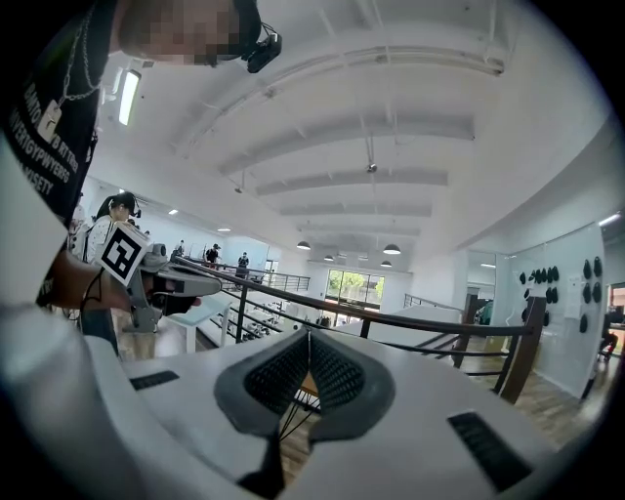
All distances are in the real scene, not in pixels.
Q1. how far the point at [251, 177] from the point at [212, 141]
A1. 1.67 m.

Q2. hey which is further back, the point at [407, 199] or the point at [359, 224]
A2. The point at [359, 224].

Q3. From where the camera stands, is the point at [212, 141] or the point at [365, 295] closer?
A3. The point at [212, 141].

